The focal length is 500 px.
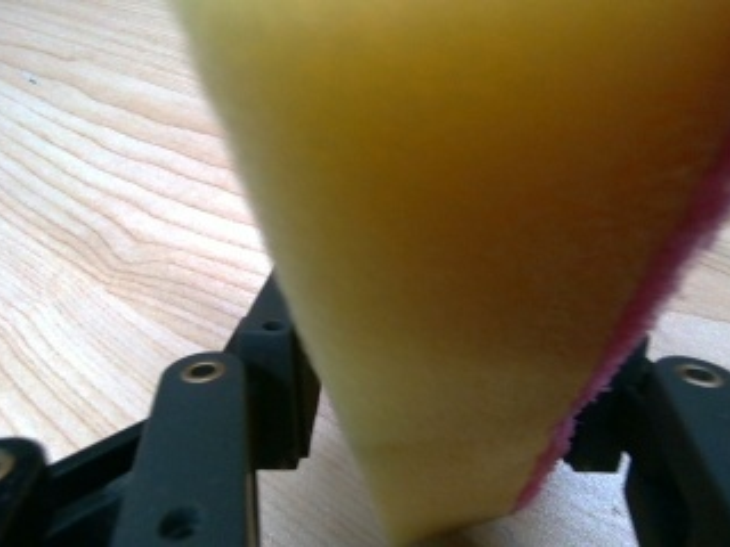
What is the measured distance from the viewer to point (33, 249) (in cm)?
16.6

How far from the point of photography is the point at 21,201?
18.1 centimetres

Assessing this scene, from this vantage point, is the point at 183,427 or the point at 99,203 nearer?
the point at 183,427

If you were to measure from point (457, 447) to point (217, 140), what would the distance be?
0.530ft

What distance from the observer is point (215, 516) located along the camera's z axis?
0.047 metres

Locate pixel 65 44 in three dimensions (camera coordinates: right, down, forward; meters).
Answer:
(-0.152, -0.117, 0.254)

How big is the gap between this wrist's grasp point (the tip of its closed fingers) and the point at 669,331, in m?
0.064

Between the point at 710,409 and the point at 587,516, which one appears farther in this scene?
the point at 587,516

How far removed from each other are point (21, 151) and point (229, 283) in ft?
0.402

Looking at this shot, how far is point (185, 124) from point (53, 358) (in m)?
0.103

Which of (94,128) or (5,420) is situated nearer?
(5,420)

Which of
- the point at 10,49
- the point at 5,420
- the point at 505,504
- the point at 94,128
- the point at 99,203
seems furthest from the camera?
the point at 10,49

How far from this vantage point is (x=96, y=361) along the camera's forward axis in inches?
5.35

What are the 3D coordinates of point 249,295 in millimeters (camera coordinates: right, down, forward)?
(-33, 6, 143)

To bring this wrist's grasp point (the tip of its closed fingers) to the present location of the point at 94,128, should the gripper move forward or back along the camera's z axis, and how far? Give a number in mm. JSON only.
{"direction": "forward", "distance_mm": 92}

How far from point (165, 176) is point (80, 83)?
9.1 centimetres

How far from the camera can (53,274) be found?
0.158 metres

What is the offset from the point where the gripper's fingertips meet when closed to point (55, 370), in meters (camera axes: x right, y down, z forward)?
(-0.096, 0.020, 0.024)

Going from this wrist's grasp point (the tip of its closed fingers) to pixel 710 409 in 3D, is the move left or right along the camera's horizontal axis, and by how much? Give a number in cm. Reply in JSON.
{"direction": "right", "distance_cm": 3.1}

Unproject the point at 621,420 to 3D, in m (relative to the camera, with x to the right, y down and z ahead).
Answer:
(0.039, 0.022, 0.073)

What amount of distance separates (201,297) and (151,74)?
0.443ft

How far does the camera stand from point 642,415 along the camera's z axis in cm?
6.8

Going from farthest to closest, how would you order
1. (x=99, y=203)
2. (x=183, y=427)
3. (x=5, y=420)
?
(x=99, y=203), (x=5, y=420), (x=183, y=427)

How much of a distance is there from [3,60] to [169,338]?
0.691 ft

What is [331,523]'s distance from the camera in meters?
0.105

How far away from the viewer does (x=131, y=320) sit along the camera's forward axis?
0.143 m

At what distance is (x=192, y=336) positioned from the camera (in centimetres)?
13.7
